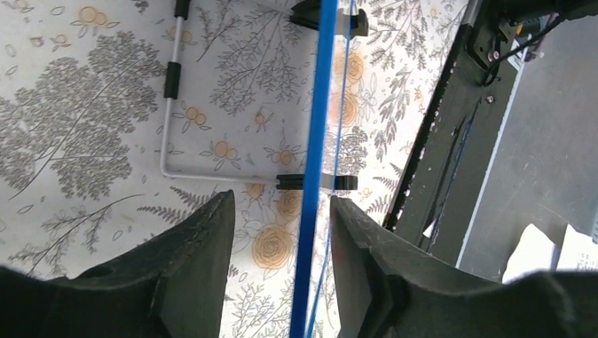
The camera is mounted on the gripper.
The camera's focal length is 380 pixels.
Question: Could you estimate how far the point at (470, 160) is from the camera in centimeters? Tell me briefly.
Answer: The depth is 48.1 centimeters.

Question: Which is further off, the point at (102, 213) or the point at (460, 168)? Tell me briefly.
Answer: The more distant is the point at (460, 168).

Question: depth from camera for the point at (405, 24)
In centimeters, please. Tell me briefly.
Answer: The camera is 40.8 centimeters from the point at (405, 24).

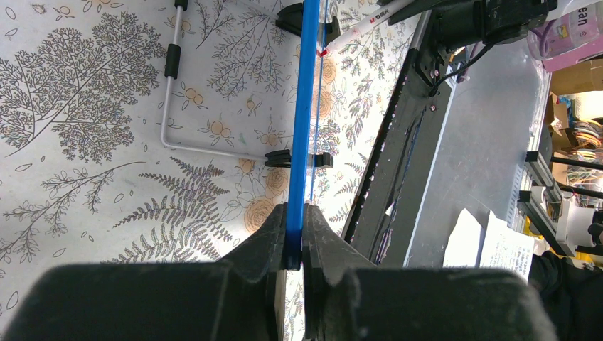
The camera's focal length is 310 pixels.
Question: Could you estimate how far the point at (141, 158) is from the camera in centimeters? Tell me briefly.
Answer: The depth is 24.2 centimeters.

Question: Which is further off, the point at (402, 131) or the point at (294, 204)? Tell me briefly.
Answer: The more distant is the point at (402, 131).

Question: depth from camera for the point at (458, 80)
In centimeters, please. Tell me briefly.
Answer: The camera is 55.0 centimeters from the point at (458, 80).

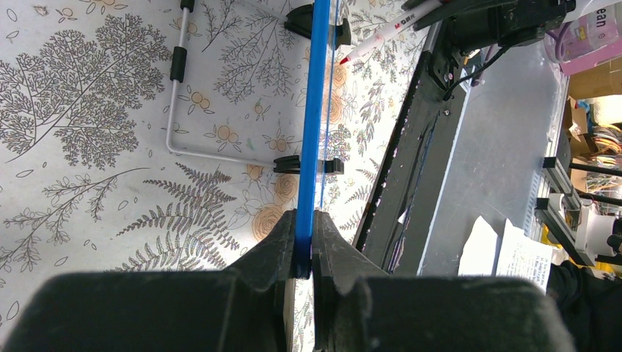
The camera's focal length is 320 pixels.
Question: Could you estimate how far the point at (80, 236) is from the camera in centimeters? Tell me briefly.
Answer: The depth is 21.8 centimeters.

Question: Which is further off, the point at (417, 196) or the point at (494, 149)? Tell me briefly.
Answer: The more distant is the point at (494, 149).

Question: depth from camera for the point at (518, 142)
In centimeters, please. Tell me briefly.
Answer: The camera is 67.5 centimeters from the point at (518, 142).

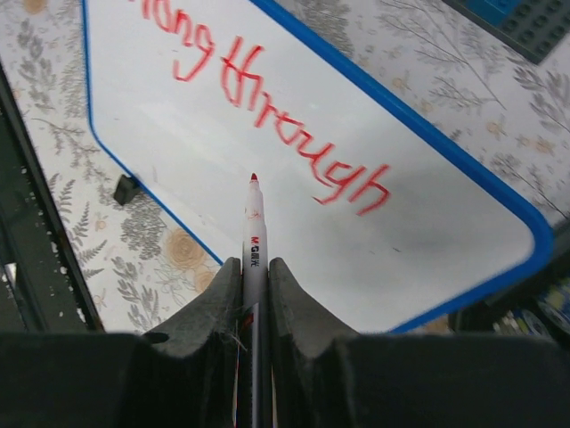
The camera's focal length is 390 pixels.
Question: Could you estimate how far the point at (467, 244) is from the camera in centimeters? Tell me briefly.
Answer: The depth is 18.1 centimeters.

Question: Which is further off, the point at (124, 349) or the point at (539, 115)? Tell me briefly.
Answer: The more distant is the point at (539, 115).

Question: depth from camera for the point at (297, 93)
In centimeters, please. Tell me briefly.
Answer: The camera is 19.0 centimeters from the point at (297, 93).

